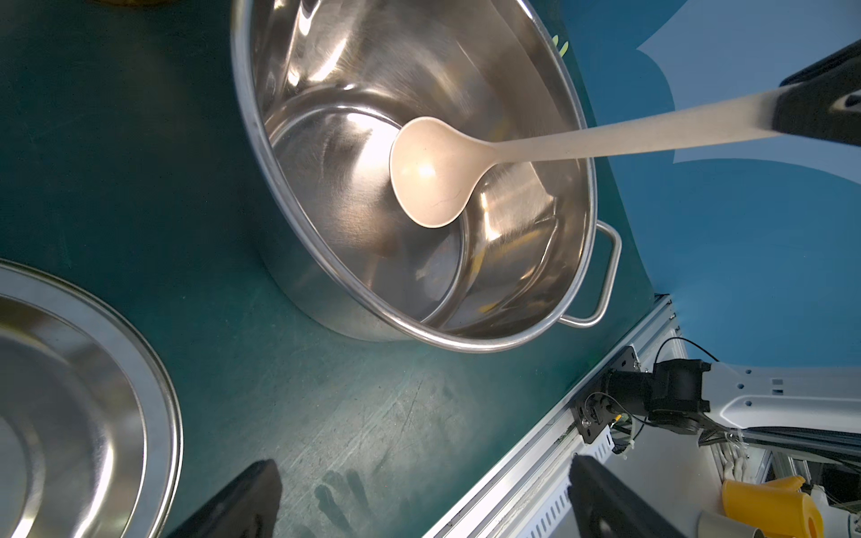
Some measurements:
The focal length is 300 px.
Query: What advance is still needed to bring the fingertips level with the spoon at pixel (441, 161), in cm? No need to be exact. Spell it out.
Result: twenty-two centimetres
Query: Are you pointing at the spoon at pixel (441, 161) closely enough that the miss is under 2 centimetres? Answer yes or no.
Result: no
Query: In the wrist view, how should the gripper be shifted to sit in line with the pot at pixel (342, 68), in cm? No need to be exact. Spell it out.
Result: eight centimetres left, thirteen centimetres up
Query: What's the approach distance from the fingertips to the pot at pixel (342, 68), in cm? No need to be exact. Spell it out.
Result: twenty-seven centimetres
